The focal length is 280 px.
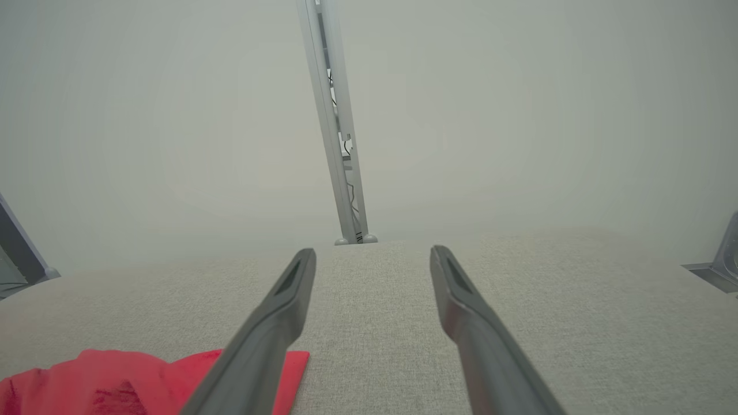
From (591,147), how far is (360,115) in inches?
20.64

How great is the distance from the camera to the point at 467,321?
0.07 meters

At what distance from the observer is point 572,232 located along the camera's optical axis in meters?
0.41

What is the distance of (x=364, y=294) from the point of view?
0.32 m

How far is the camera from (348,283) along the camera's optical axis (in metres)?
0.34

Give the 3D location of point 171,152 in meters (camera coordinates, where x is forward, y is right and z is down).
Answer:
(0.681, -0.478, -0.188)

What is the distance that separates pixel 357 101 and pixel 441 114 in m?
0.19

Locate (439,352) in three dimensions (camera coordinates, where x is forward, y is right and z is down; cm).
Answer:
(23.6, 5.9, 10.3)

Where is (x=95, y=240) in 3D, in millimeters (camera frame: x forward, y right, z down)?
(795, -787, 30)

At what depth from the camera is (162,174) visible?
0.71m

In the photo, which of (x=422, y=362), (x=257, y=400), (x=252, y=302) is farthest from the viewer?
(x=252, y=302)

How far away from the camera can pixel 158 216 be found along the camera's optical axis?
2.474 ft

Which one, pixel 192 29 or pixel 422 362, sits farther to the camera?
pixel 192 29

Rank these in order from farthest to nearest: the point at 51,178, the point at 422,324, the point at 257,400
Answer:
the point at 51,178
the point at 422,324
the point at 257,400

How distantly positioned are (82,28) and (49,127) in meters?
0.27

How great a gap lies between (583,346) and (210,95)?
770mm

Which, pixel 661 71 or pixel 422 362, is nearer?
pixel 422 362

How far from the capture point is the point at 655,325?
0.24m

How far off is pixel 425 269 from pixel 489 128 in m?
0.43

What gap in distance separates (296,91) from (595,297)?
0.63 m

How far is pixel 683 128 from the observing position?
0.59 m

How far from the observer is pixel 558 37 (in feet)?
1.78

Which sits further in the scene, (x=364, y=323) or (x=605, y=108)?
(x=605, y=108)
